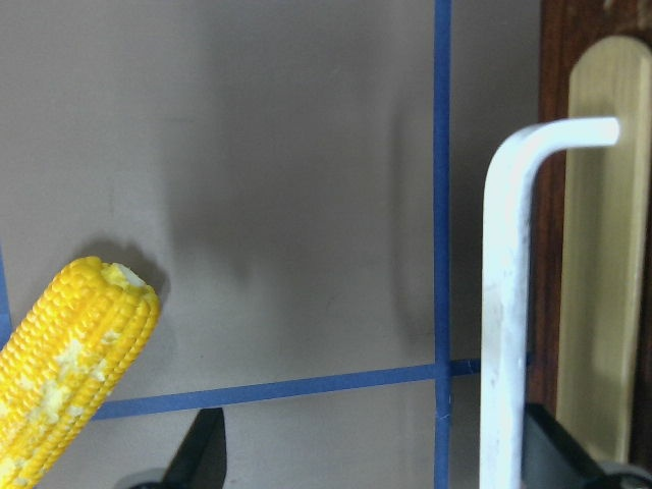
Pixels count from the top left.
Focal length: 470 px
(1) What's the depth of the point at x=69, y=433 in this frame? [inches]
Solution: Close to 8.8 in.
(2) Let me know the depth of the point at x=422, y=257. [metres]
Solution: Maybe 0.282 m.
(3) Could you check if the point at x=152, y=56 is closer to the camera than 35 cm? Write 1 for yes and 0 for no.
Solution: 1
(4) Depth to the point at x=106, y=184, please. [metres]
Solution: I'd say 0.241 m.
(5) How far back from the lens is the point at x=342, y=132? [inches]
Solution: The depth is 10.3 in.
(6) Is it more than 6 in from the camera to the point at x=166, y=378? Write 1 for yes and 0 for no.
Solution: 1
